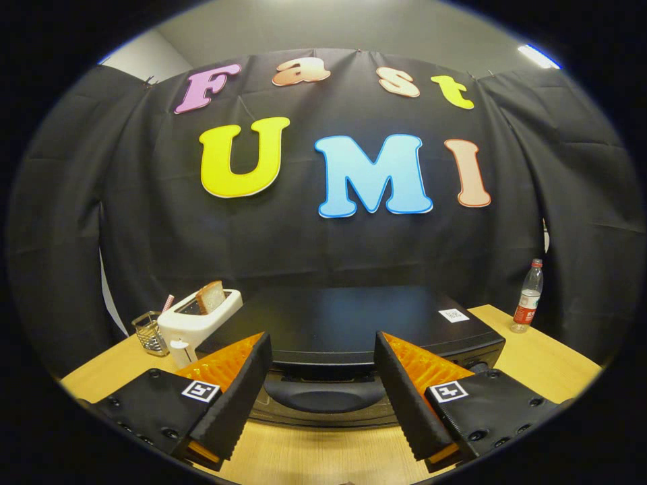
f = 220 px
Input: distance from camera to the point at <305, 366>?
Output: 15.6 centimeters.
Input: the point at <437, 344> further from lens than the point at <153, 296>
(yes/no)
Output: No.
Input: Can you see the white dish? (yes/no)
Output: No.
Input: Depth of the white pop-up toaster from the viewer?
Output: 28.6 centimeters.
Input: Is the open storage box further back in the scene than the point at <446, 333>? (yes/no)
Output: No open storage box in this image.
